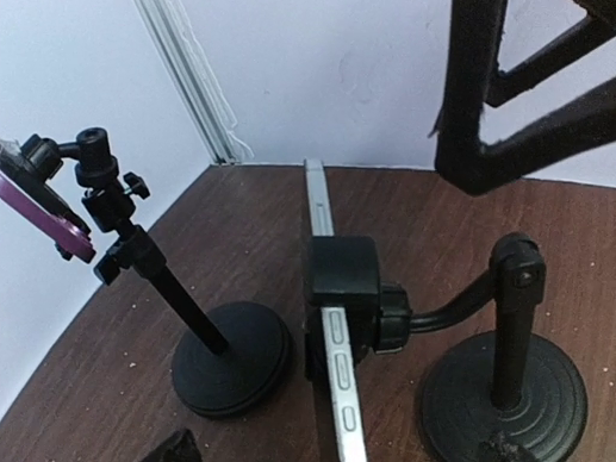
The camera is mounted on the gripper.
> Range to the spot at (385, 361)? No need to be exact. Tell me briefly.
Somewhere near 0.28 metres.
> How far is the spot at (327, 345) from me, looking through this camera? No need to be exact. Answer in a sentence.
The depth is 0.11 metres.
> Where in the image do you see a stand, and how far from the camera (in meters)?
(504, 393), 0.19 metres
